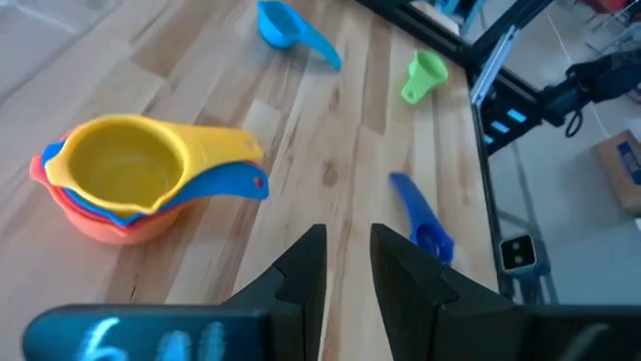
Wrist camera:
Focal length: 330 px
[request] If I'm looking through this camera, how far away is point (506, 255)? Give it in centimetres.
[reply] About 41.5 cm from the camera.
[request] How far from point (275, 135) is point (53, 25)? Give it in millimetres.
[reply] Close to 230 mm.
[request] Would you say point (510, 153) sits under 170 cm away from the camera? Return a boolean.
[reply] false
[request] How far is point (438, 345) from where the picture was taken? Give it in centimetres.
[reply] The depth is 6.0 cm.
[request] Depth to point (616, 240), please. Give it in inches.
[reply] 101.1 in or so.
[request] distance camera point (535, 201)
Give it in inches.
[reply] It's roughly 92.0 in from the lens.
